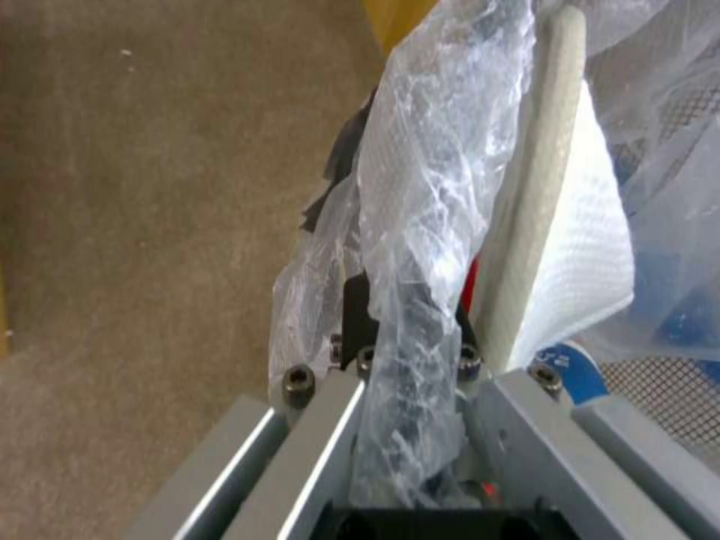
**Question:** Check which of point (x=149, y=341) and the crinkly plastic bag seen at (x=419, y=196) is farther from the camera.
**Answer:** Point (x=149, y=341).

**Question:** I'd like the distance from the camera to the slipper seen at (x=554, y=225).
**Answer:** About 109 millimeters.

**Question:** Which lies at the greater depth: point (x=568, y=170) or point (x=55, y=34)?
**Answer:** Point (x=55, y=34).

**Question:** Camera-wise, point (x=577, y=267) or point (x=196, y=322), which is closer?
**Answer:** Point (x=577, y=267).

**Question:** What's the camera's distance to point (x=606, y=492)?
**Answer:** About 61 millimeters.

